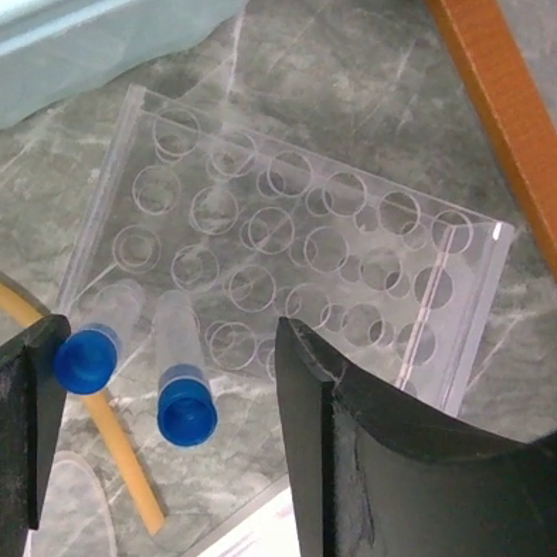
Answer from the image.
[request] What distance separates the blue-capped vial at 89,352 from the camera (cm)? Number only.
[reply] 13.4
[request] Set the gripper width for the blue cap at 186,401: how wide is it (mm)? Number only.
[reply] 13
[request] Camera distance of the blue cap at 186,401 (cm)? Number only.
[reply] 13.4
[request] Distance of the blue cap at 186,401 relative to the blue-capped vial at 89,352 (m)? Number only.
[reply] 0.024
